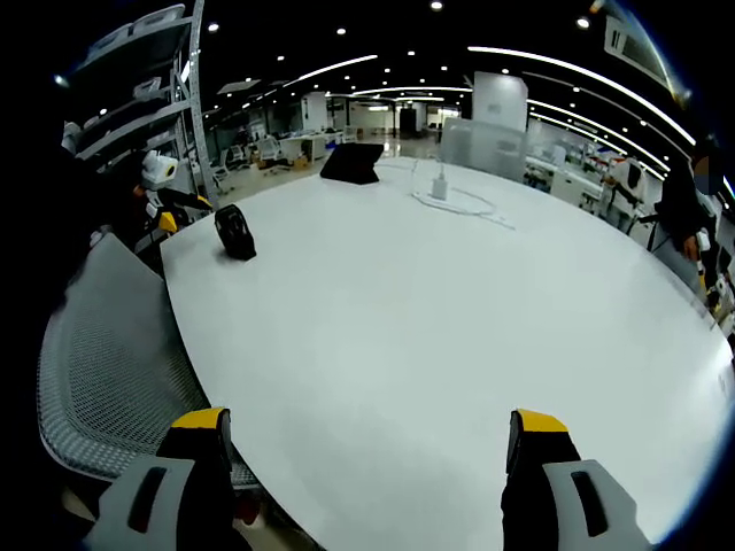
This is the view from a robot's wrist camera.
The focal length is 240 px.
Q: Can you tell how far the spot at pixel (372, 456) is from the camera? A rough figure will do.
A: It's 16 centimeters away.
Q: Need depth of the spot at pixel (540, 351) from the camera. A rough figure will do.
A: The depth is 22 centimeters.
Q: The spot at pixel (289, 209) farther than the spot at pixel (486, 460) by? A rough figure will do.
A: That's about 40 centimeters.
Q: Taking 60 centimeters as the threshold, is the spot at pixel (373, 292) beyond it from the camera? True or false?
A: False
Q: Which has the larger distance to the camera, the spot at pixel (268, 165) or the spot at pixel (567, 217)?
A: The spot at pixel (268, 165) is deeper.
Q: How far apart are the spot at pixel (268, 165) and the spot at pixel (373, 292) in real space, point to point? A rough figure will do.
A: Around 439 centimeters, point to point.
